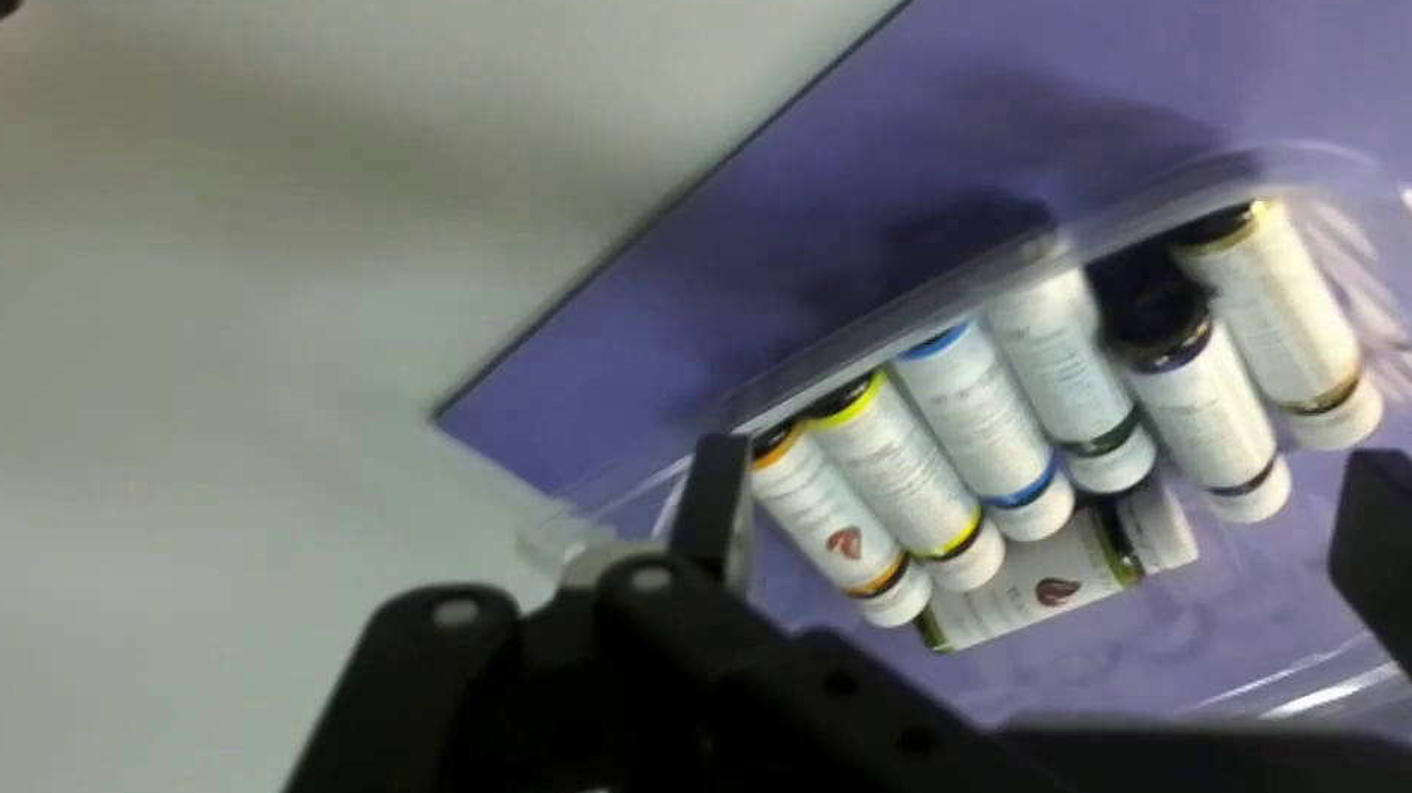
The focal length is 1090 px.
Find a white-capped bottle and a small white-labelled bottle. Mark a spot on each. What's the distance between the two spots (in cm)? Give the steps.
White-capped bottle: at (968, 400), depth ≈ 25.1 cm
Small white-labelled bottle: at (816, 509), depth ≈ 27.5 cm
Gap in the image plane ≈ 4.5 cm
Depth gap = 27.5 - 25.1 = 2.4 cm
Distance = sqrt(gap in the image plane^2 + depth gap^2) = sqrt(4.5^2 + 2.4^2) = 5.1 cm
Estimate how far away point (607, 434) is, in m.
0.291
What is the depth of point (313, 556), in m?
0.321
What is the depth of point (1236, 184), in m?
0.233
